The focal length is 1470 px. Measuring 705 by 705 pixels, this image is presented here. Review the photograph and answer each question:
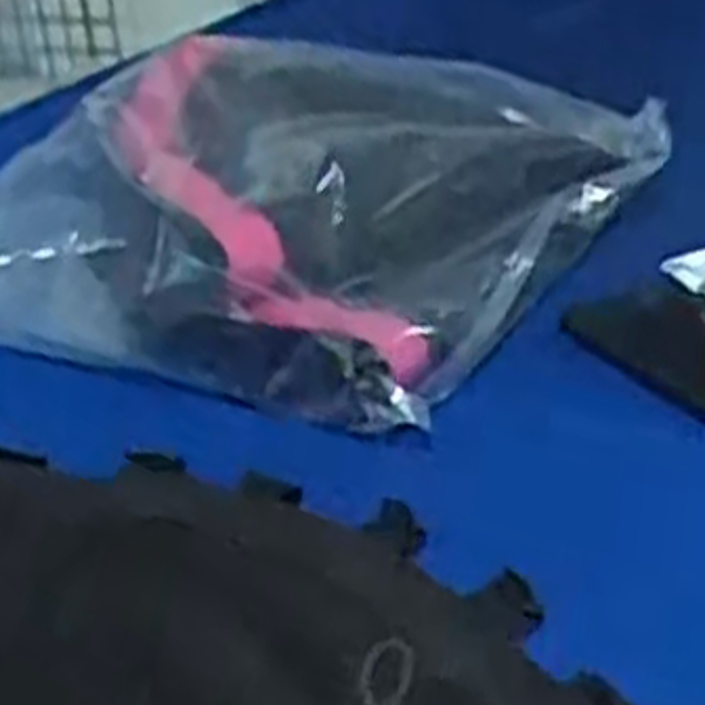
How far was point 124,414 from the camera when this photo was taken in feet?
3.021

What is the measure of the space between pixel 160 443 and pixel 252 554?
211 mm

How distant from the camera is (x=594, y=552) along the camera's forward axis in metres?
0.751

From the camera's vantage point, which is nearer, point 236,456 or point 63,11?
point 236,456

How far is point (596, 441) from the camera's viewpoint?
75.4 centimetres

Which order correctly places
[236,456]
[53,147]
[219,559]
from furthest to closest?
[53,147], [236,456], [219,559]

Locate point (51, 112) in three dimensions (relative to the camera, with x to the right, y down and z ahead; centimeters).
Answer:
(-20.7, -16.5, 102.0)

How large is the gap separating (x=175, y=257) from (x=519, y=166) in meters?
0.239

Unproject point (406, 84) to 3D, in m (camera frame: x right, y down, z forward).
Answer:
(0.036, -0.179, 1.005)

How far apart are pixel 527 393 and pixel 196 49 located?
0.388m

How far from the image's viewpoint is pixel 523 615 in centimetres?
64.2

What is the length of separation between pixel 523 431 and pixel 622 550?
0.262 feet

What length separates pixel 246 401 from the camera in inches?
33.21

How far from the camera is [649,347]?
89.8 cm

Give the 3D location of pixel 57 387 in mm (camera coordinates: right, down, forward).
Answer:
(-191, 22, 950)

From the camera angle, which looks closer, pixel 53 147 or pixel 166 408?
pixel 166 408

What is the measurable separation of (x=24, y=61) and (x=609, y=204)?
167.0cm

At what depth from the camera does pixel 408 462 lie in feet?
2.558

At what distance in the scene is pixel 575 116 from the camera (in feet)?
3.491

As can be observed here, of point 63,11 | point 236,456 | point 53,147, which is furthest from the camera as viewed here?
point 63,11

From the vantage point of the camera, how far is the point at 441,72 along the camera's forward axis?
1.019 meters

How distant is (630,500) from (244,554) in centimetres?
19.7

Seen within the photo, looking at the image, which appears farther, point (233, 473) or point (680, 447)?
point (233, 473)
